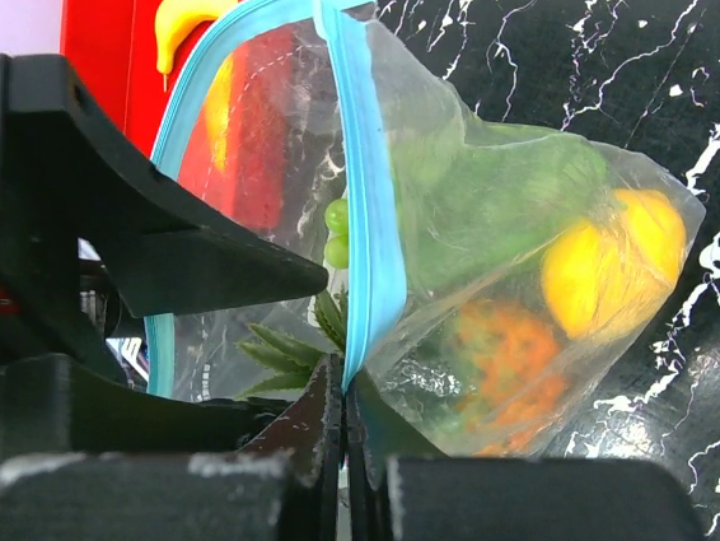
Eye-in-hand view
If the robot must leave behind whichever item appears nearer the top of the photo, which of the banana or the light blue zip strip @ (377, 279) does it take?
the light blue zip strip

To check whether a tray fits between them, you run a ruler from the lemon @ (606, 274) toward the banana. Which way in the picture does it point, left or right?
left

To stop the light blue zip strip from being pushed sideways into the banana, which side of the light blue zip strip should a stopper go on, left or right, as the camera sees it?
left

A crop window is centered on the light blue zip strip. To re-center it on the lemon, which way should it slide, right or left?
right

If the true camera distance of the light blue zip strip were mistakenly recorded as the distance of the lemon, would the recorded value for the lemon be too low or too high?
too low

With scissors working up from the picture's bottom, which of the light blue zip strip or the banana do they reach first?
the light blue zip strip

